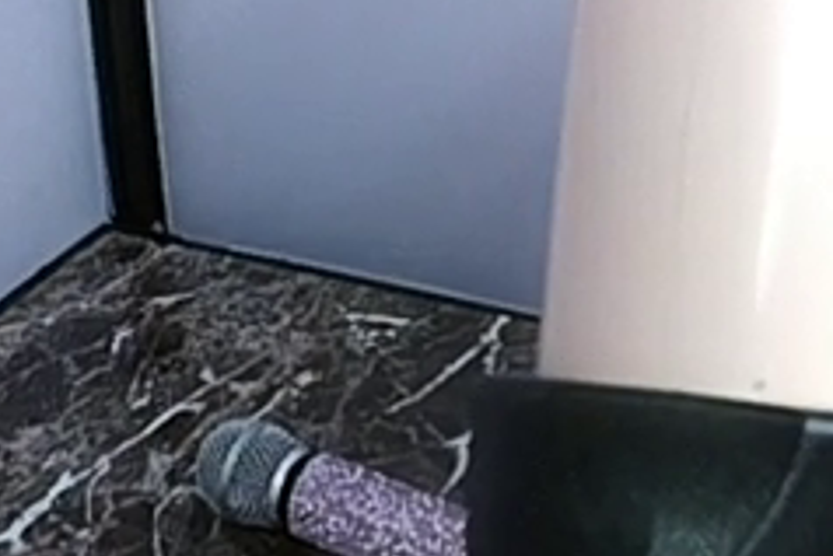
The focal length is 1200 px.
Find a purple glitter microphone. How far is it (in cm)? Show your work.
Pixel: (260, 477)
Opposite edges: (324, 546), (352, 467)
Apparent span = √((352 - 324)² + (546 - 467)²) = 84 px
True span ≈ 3.7 cm
Distance = focal length × true span / apparent span = 1200 × 3.7 / 84 = 52.9 cm
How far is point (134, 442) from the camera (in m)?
0.606
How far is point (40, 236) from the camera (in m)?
0.772
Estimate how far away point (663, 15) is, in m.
0.090
